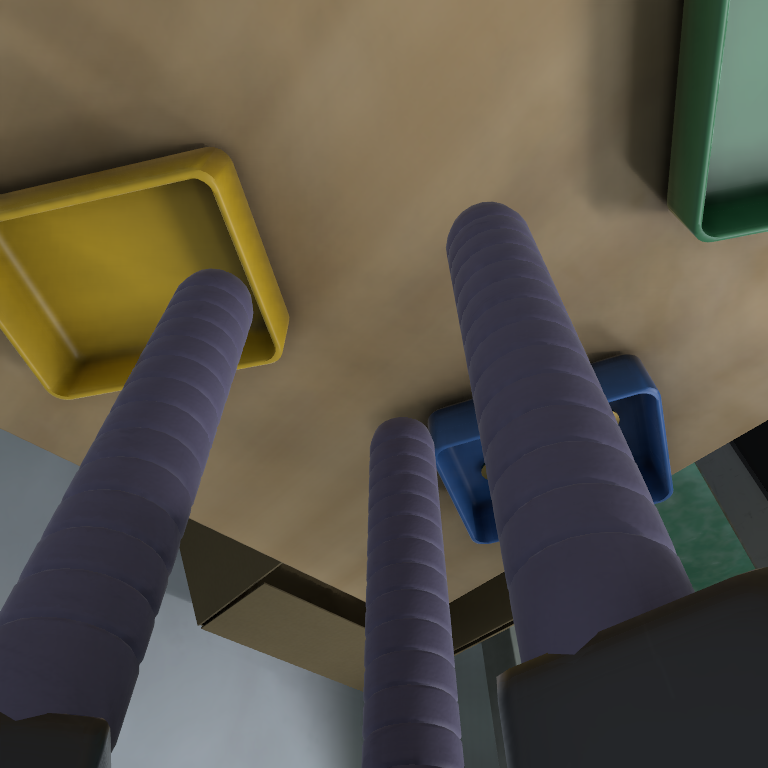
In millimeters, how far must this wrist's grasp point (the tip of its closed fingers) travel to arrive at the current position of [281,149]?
120

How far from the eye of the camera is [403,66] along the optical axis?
8.22 inches

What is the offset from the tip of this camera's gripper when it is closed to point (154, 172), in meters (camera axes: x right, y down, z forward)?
(-0.078, -0.061, 0.069)

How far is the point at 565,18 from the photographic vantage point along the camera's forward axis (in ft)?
0.657

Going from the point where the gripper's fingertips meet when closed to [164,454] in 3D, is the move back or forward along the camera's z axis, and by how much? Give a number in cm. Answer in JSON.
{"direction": "back", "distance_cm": 5.6}

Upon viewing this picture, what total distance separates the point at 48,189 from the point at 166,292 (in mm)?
59

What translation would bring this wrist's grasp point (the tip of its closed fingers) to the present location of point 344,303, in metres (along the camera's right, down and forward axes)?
(-0.014, -0.022, 0.129)

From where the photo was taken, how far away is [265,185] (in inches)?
9.25

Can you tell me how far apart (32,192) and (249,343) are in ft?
0.328

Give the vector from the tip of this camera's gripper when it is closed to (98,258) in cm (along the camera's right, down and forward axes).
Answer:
(-11.8, -3.9, 11.1)

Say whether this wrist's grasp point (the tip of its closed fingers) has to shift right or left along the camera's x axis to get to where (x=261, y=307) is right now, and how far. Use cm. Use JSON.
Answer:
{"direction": "left", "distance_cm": 4.5}

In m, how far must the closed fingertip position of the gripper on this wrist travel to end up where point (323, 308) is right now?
0.134

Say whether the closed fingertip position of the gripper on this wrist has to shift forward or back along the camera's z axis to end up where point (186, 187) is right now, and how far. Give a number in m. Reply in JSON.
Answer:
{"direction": "forward", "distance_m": 0.092}

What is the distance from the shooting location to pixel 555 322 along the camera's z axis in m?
0.082

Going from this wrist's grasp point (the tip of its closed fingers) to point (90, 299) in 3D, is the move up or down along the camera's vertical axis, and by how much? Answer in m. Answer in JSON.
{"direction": "up", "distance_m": 0.023}

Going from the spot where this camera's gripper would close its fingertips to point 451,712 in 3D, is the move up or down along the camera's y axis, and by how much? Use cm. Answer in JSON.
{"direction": "down", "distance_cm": 7.0}

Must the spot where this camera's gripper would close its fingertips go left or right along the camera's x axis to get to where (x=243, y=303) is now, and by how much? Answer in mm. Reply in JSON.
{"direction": "left", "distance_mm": 26}

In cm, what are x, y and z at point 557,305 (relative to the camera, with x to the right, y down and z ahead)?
(2.6, -1.2, 8.8)

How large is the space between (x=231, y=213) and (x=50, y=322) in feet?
0.379

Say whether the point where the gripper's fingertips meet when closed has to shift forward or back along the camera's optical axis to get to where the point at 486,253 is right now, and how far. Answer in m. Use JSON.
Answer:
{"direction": "back", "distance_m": 0.041}
